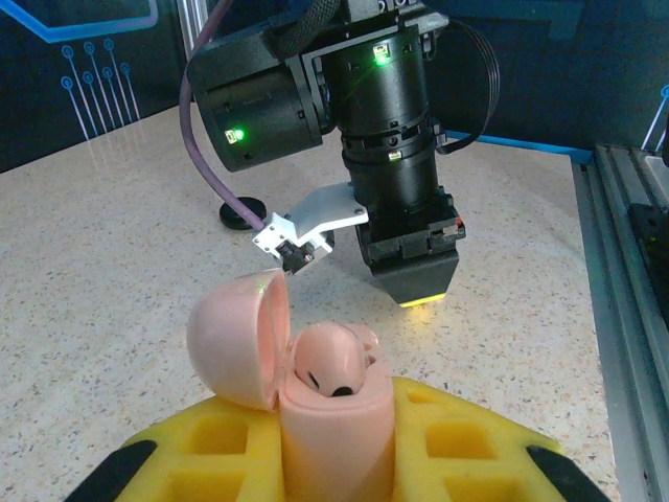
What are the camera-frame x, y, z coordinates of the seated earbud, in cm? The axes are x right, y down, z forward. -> -0.1, 1.8, 6.8
